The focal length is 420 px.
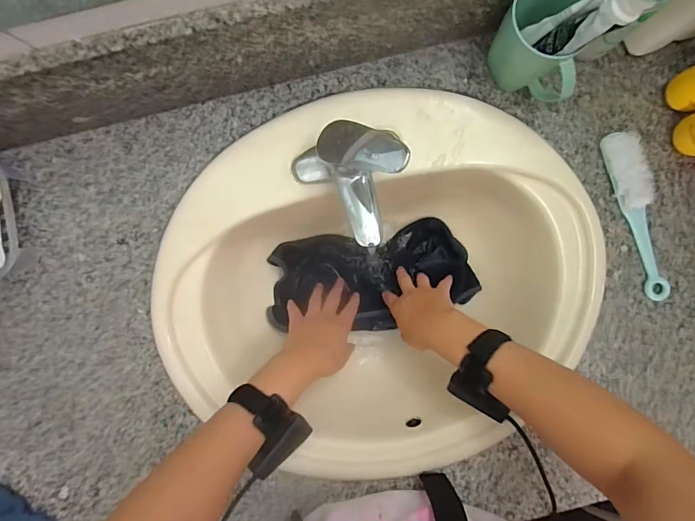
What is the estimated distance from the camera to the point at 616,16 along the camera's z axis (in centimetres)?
31.8

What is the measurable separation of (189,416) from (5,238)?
0.286 meters

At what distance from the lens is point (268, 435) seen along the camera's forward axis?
0.421 m

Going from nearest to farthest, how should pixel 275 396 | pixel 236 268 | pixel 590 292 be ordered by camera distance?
pixel 275 396, pixel 590 292, pixel 236 268

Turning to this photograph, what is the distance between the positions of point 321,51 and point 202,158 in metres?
0.193

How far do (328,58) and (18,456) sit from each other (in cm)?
59.6

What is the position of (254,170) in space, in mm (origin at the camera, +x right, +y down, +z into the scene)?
(-108, -107, 491)

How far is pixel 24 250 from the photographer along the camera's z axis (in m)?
0.517

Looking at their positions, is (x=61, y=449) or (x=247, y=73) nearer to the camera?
(x=247, y=73)

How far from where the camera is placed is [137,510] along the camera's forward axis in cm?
32.1

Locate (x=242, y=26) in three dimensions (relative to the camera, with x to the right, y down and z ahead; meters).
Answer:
(-0.093, -0.210, 0.369)

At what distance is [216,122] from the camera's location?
20.10 inches

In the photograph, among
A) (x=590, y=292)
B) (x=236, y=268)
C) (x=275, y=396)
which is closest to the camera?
(x=275, y=396)

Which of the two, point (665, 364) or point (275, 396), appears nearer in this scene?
point (275, 396)

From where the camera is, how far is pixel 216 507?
0.351 m

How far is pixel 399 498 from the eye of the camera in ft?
1.524

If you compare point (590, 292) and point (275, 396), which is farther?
point (590, 292)

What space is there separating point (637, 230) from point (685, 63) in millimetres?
216

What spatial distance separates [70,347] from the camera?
52.7cm

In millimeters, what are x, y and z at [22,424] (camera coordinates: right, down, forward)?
(-385, 193, 531)

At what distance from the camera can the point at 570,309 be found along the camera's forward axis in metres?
0.487

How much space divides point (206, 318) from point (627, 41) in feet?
1.964

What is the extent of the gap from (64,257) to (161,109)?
21.3 centimetres
